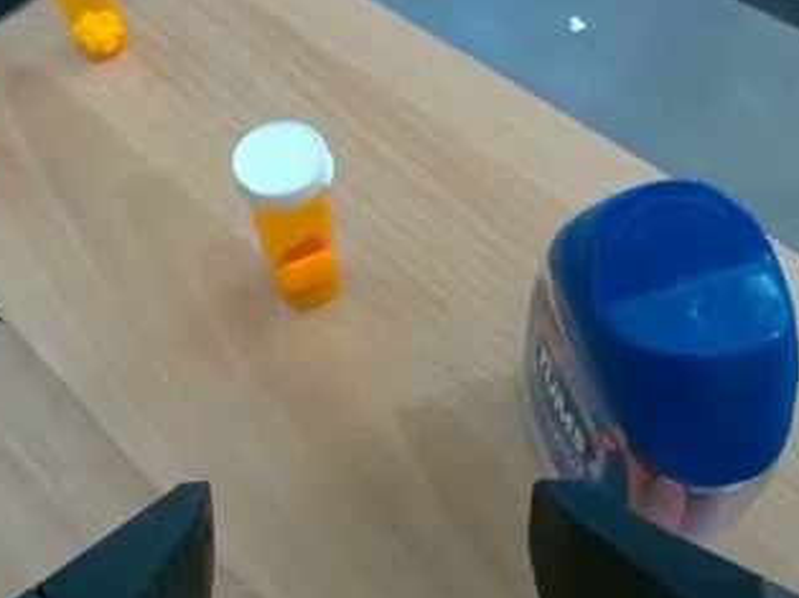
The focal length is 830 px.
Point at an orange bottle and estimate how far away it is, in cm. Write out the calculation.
Location: (281, 153)
Edge pixels: (257, 228), (329, 201)
Size in pixels = √((329 - 257)² + (228 - 201)²) = 77 px
Actual size ≈ 2.2 cm
Distance from the camera = focal length · actual size / size in pixels = 830 · 2.2 / 77 = 23.7 cm
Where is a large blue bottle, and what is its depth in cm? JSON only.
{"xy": [660, 388], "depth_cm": 15.8}
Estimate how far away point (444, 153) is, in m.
0.294
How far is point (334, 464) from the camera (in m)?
0.247
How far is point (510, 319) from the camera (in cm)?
26.1
